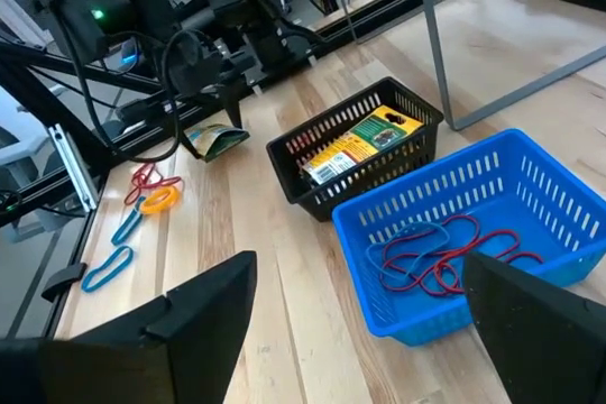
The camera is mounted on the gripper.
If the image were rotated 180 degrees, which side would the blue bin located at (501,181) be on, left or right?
Left.
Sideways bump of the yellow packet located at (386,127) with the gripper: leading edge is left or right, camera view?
Right.
